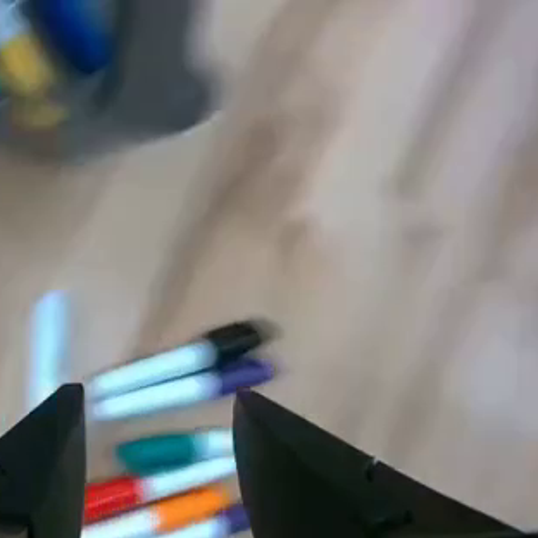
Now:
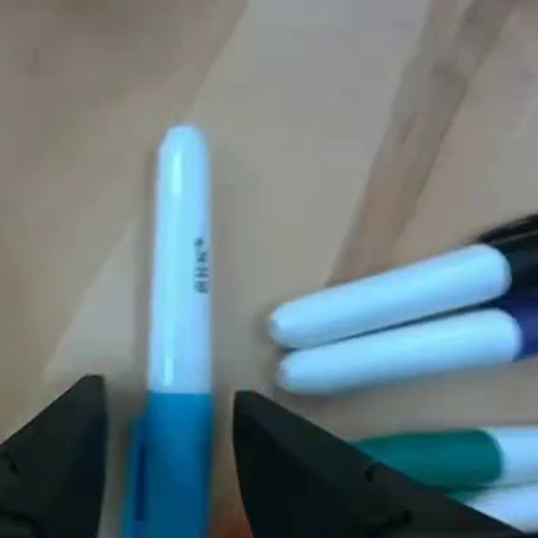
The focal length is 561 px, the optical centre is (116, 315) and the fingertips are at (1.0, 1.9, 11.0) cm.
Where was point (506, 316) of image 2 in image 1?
[214, 376]
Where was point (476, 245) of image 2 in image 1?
[199, 342]
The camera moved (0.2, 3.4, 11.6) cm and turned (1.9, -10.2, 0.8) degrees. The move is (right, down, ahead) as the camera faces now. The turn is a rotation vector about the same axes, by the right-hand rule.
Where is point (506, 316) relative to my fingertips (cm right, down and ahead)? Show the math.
Match in image 1: (214, 376)
Lens distortion: small
Corrected for the turn = (214, 376) rotated by (-1.9, 10.2, -0.8) degrees = (323, 396)
Parallax in x = 323 - 506 = -183 px
Pixels from centre = 323 - 116 = 207 px
Depth = (focal length * move right - pixels from centre * move ahead) / parallax = (561 * 0.2 - 207 * 11.6) / (-183) = (112.2 - 2401.2) / (-183) = -2289 / (-183) = 12.5 cm
Right of the camera = (x - centre x) * depth / focal length = (506 - 116) * 12.5 / 561 = 8.7 cm
Down from the camera = (y - centre y) * depth / focal length = (316 - 315) * 12.5 / 561 = 0.0 cm
From the fingertips = (right, down, depth) - fingertips = (8.7, 0.0, 12.5) - (1.0, 1.9, 11.0) = (7.7, -1.9, 1.5) cm
Between the fingers? no
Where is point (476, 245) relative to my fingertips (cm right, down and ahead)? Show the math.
Match in image 1: (199, 342)
Lens distortion: small
Corrected for the turn = (199, 342) rotated by (-1.9, 10.2, -0.8) degrees = (306, 360)
Parallax in x = 306 - 476 = -170 px
Pixels from centre = 306 - 116 = 190 px
Depth = (focal length * move right - pixels from centre * move ahead) / parallax = (561 * 0.2 - 190 * 11.6) / (-170) = (112.2 - 2204) / (-170) = -2091.8 / (-170) = 12.3 cm
Right of the camera = (x - centre x) * depth / focal length = (476 - 116) * 12.3 / 561 = 7.9 cm
Down from the camera = (y - centre y) * depth / focal length = (245 - 315) * 12.3 / 561 = -1.5 cm
From the fingertips = (right, down, depth) - fingertips = (7.9, -1.5, 12.3) - (1.0, 1.9, 11.0) = (6.9, -3.4, 1.3) cm
Between the fingers? no
